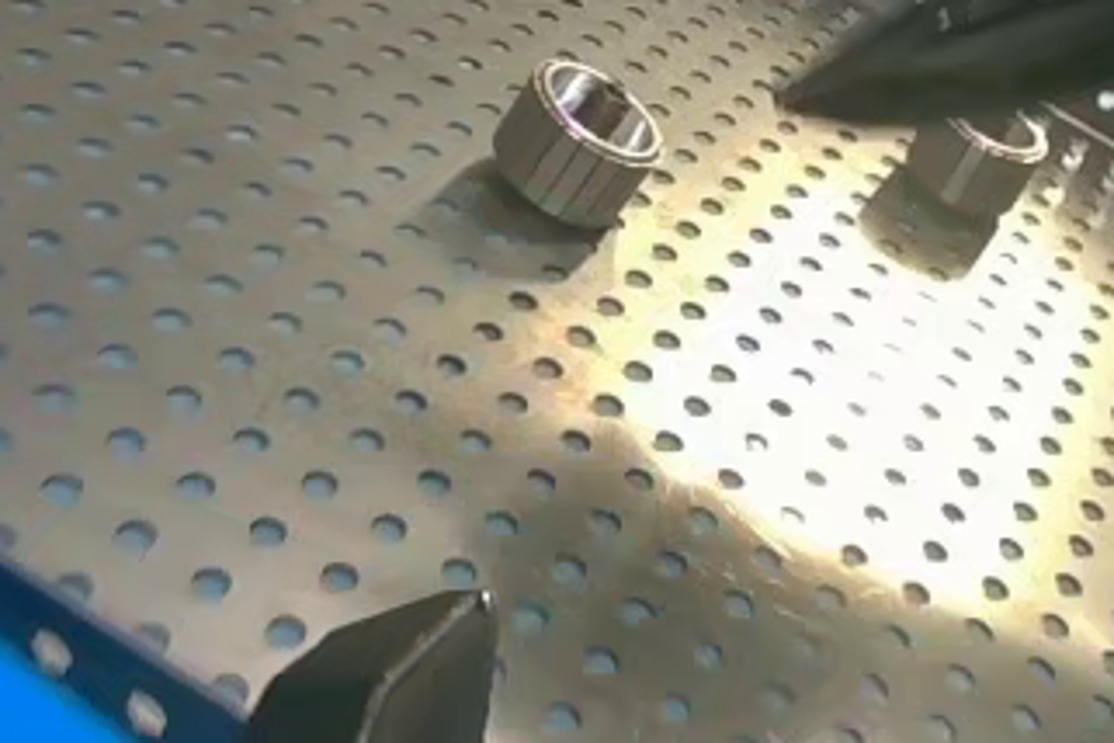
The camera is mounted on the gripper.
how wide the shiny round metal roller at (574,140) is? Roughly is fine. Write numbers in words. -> three centimetres
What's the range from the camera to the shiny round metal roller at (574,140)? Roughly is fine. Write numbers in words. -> thirty-one centimetres
